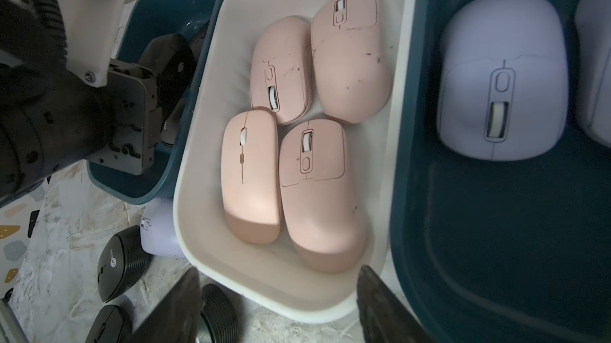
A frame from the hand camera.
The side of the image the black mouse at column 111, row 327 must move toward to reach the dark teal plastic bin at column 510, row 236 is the right.
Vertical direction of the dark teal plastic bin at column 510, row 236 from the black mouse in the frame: up
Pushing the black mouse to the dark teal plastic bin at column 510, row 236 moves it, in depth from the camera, closer
